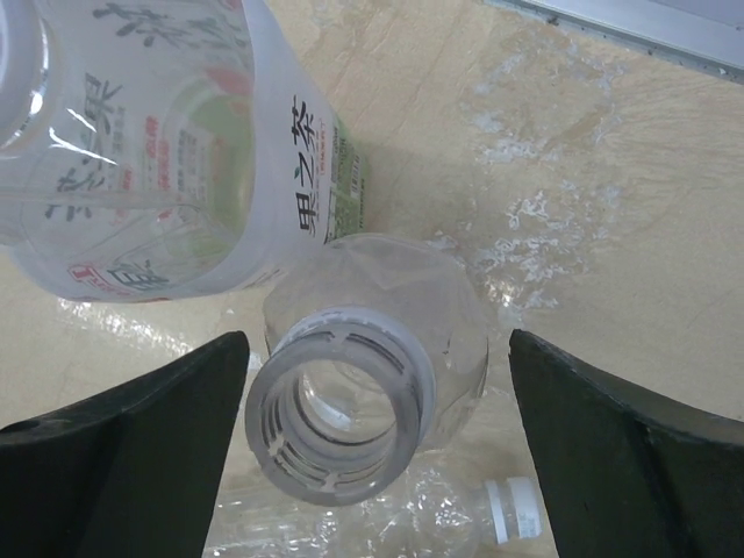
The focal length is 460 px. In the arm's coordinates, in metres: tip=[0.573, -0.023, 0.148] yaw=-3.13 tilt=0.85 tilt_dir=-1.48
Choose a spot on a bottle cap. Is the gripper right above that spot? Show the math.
Bottle cap: pixel (29, 57)
Where the gripper would land: (376, 341)
Gap right in the picture: about -0.045 m
Gap up in the picture: about 0.055 m
Picture right, in the arm's axes = (cos(yaw), sin(yaw)) = (cos(-3.13), sin(-3.13)) = (-1.000, -0.012)
Picture up, in the arm's axes = (-sin(yaw), cos(yaw)) = (0.012, -1.000)
Move = gap right * picture right + gap up * picture up = -0.045 * (-1.000, -0.012) + 0.055 * (0.012, -1.000) = (0.046, -0.054) m
Target = tip + move = (0.573, -0.023) + (0.046, -0.054) = (0.619, -0.077) m
Length of the move = sqrt(0.046^2 + (-0.054)^2) = 0.071 m
Lined up (within 0.02 m)? 0.071 >= 0.02, so no
